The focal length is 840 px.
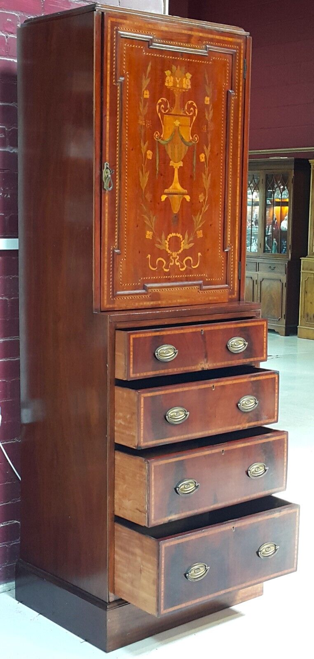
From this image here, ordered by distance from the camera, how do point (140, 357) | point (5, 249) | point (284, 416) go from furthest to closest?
point (284, 416)
point (5, 249)
point (140, 357)

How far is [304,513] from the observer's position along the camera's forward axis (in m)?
3.80

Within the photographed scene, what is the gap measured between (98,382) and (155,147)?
736 millimetres

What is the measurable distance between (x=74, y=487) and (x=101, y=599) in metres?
0.35

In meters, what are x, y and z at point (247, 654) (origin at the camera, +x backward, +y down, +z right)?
(-2.56, 0.99, 0.27)

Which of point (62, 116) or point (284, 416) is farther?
point (284, 416)

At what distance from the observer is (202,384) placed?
2541 mm

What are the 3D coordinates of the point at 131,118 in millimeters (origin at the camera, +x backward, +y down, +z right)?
(-2480, -624, -76)

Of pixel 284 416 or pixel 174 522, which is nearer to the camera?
pixel 174 522

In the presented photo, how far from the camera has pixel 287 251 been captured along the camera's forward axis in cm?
923

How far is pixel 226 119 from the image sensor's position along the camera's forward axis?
2727mm

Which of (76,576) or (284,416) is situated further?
(284,416)

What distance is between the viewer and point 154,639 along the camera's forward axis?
2.66 m

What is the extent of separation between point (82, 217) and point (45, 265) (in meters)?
0.27

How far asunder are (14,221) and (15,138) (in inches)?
11.0

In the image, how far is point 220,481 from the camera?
2592mm

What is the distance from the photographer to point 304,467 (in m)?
4.50

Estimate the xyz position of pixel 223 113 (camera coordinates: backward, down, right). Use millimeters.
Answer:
(-2713, -701, 215)

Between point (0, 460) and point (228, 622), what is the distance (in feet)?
3.14

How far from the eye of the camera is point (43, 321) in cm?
272

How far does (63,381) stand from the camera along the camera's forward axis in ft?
8.69

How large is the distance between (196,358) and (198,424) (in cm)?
20

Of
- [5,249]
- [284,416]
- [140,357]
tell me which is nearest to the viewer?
[140,357]
